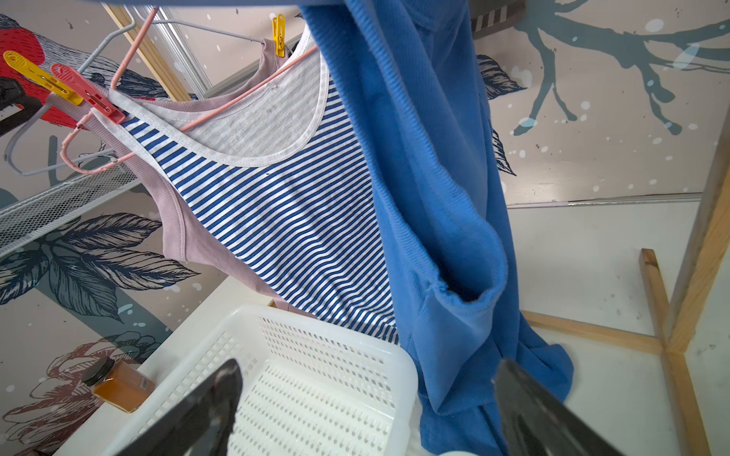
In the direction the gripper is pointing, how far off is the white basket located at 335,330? 17.4 centimetres.
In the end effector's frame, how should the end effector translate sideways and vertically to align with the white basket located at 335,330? Left 4.1 centimetres, down 17.0 centimetres.
